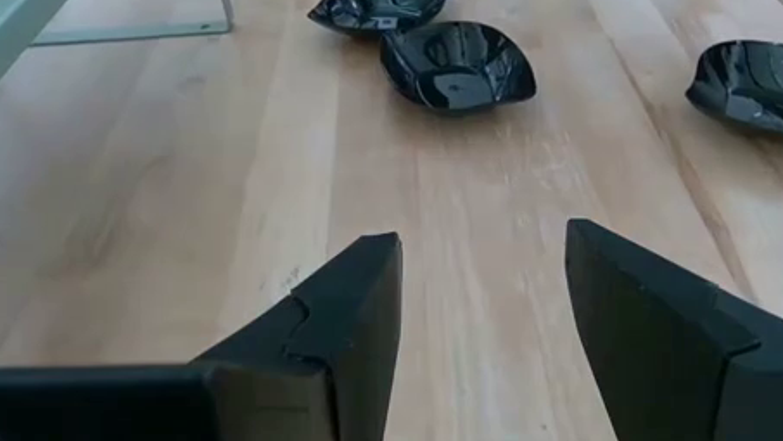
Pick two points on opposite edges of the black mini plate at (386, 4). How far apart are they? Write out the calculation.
Physical span ≈ 8.8 cm
Opposite edges: (318, 4), (443, 4)
Span in the image = 443 − 318 = 125 px
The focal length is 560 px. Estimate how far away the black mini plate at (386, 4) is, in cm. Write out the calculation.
Depth = focal length × physical span ÷ span in the image = 560 × 8.8 ÷ 125 = 39.4 cm
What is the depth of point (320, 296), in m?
0.074
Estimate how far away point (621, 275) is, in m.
0.080
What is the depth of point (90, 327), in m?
0.247
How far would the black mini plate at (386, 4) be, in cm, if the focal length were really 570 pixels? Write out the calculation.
Depth = focal length × physical span ÷ span in the image = 570 × 8.8 ÷ 125 = 40.1 cm
